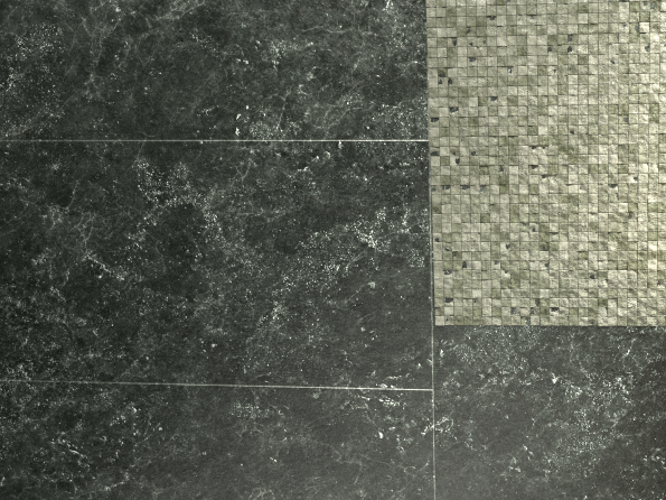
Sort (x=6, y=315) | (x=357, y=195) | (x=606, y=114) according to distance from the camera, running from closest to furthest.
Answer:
(x=606, y=114)
(x=357, y=195)
(x=6, y=315)

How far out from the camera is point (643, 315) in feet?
6.63

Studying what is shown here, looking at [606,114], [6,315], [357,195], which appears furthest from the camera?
[6,315]

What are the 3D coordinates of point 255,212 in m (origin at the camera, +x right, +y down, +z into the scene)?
(-0.16, -0.08, 2.14)

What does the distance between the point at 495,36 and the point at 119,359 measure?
1.10m

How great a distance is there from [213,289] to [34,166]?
0.47 m

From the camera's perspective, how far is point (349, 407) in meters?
2.20

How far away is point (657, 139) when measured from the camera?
1.93 meters

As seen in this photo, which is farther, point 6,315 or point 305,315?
point 6,315

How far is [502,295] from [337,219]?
0.39 meters

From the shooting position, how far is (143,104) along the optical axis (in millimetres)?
2129

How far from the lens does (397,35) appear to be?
199cm

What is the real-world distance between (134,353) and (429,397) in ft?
2.19

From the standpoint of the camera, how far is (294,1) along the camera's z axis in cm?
201

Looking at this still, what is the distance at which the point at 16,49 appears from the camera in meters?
2.16

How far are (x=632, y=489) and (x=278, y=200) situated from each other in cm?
100

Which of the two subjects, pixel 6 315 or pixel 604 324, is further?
pixel 6 315

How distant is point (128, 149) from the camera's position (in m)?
2.16

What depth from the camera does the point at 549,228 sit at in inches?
79.3

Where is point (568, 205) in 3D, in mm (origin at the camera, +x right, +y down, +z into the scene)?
(490, -91, 2000)

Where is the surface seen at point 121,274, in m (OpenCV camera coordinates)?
(-0.46, 0.05, 2.23)

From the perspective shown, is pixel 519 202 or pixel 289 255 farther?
pixel 289 255

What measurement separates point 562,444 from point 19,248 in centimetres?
127
